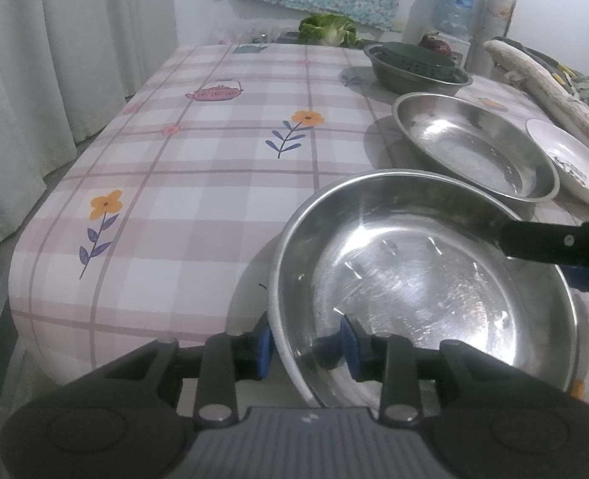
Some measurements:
Please tell me the depth of the spot at (155, 195) as seen from the camera. In mm, please.
Answer: approximately 236 mm
Give an estimate of the distance between the spot at (155, 195) and the spot at (293, 25). In mm, please.
Answer: approximately 2092 mm
Depth of the spot at (168, 42) from the viewer in mm?
Answer: approximately 1379 mm
What's nearer the camera in this picture, the spot at (550, 356) or the spot at (175, 359)?
Answer: the spot at (175, 359)
depth from camera for the spot at (60, 263)
In mm, please.
Answer: approximately 185 mm
How far is the spot at (293, 25) from me, looking through this camera in mm?
Answer: approximately 1776 mm
Depth estimate for the spot at (375, 4), please. In mm, please.
Answer: approximately 1599 mm
Distance between the spot at (60, 263) and the spot at (375, 4) please
In mm, please.
Answer: approximately 2217 mm
